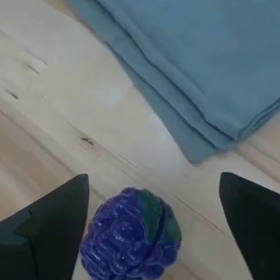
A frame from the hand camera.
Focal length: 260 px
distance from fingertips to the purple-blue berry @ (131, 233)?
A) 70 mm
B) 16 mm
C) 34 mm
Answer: C
